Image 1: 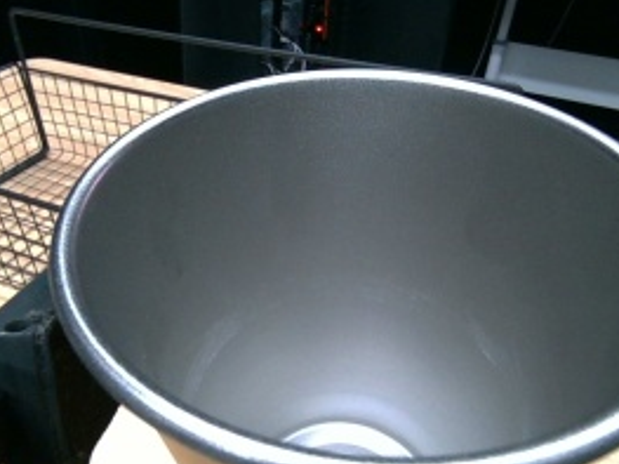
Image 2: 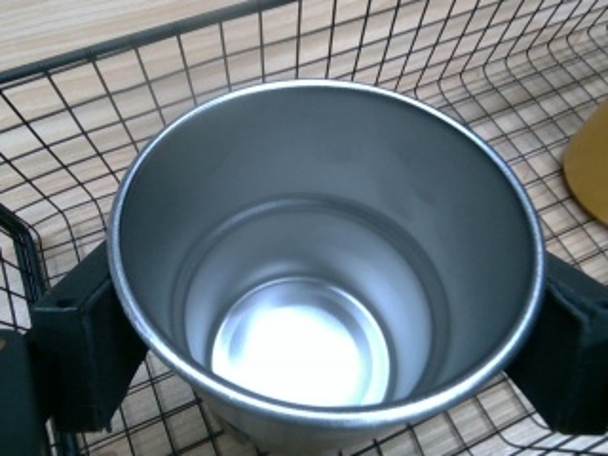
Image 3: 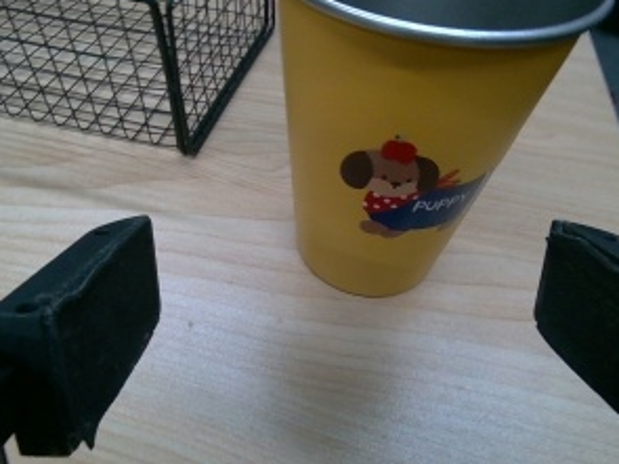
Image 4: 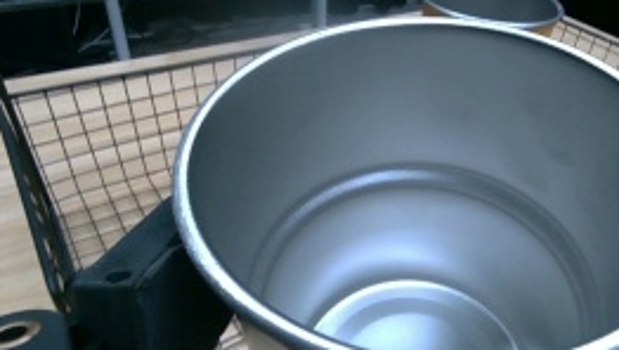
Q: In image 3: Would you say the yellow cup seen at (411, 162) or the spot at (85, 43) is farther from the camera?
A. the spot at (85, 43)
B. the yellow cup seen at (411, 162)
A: A
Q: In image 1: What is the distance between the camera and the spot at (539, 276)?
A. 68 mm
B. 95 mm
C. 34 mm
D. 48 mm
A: B
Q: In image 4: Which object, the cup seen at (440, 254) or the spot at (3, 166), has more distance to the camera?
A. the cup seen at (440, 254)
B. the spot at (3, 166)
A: B
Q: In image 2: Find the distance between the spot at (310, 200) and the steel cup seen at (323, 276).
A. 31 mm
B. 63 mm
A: A
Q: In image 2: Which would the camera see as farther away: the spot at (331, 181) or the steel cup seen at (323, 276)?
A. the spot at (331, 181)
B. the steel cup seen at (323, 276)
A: B
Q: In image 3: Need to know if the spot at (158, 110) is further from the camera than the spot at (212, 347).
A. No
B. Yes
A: B
